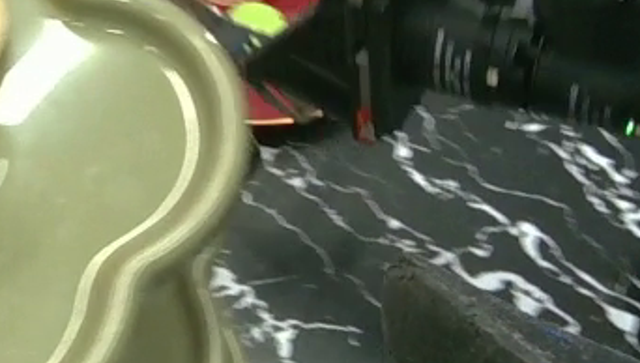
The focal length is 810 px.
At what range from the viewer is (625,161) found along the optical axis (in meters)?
0.625

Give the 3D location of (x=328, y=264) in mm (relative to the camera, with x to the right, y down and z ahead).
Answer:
(3, 53, 534)

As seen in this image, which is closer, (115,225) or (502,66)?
(115,225)

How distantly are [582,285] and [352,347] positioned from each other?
0.163 meters

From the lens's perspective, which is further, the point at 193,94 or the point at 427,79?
the point at 427,79

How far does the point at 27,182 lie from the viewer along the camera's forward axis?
0.252m

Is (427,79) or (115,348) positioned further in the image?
(427,79)

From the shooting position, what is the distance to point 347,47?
38.1 centimetres

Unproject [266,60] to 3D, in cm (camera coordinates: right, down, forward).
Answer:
(-3.0, -6.5, 43.5)

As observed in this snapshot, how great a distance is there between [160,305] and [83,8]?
132mm

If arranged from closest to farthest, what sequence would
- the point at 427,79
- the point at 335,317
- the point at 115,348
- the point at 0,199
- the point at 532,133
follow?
the point at 115,348 < the point at 0,199 < the point at 427,79 < the point at 335,317 < the point at 532,133

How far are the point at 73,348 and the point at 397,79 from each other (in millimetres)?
205

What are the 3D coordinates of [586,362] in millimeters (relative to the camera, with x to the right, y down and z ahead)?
(29, 20, 99)

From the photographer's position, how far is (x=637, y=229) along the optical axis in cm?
60.1

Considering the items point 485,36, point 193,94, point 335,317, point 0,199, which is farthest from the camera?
point 335,317

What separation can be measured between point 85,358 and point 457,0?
0.220 meters

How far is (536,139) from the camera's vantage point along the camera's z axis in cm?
61.6

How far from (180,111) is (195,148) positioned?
0.052 feet

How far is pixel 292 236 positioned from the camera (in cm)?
53.6

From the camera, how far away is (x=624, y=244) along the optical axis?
594 millimetres

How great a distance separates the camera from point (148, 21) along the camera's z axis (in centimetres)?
27.8

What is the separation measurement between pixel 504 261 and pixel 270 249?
0.155m

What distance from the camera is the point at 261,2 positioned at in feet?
1.971
